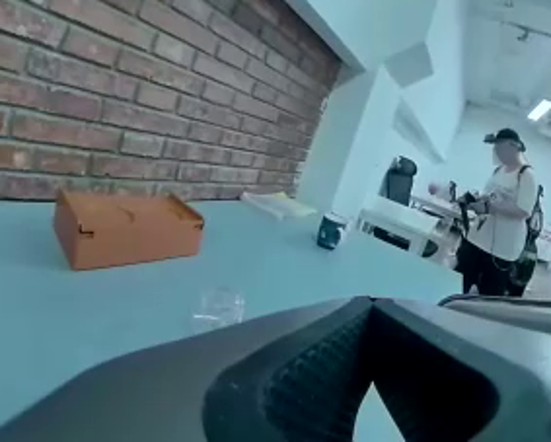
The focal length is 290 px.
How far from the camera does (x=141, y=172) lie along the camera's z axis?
74.5 centimetres

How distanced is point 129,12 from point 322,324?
70.4 cm

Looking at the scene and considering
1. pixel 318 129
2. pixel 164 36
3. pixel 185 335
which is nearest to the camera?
pixel 185 335

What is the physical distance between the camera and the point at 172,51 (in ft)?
2.104

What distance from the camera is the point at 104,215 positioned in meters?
0.494

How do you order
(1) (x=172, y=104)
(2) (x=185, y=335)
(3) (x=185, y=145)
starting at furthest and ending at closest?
(3) (x=185, y=145), (1) (x=172, y=104), (2) (x=185, y=335)

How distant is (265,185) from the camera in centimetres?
118.5

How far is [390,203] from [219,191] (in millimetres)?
1469

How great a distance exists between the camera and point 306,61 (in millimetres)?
1021

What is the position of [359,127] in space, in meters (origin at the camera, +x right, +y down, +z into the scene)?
(0.353, -0.403, 1.189)

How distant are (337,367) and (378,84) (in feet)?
4.354

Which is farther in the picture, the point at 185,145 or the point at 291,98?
the point at 291,98

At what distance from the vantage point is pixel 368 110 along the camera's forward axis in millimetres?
1193

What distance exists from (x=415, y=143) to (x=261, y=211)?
2.614 meters

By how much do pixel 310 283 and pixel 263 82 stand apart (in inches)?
25.69

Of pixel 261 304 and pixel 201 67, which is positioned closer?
pixel 261 304

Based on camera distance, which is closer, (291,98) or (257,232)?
(257,232)

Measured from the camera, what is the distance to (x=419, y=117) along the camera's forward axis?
207.8 centimetres

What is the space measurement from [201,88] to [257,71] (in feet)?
0.719

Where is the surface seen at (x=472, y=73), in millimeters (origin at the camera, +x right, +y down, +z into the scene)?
(3067, -2318, 3552)

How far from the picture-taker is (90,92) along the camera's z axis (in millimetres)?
557

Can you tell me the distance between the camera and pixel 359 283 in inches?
28.25

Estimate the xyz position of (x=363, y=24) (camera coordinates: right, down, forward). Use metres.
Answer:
(0.303, -0.751, 0.925)
